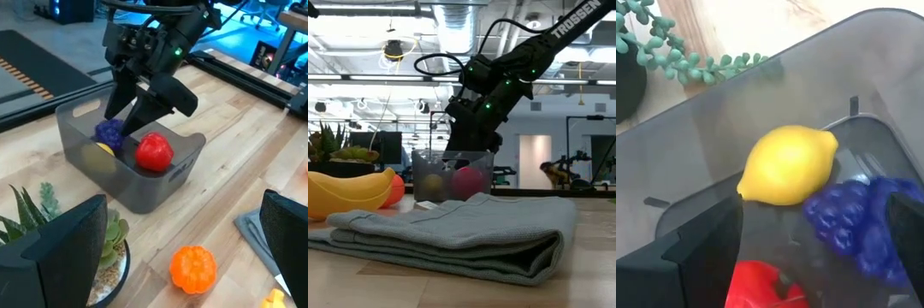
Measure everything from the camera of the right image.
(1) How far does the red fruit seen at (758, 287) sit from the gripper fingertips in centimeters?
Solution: approx. 4.9 centimeters
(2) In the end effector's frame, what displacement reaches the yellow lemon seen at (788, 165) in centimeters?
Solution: 1.1 centimeters left, 0.1 centimeters up, 3.5 centimeters forward
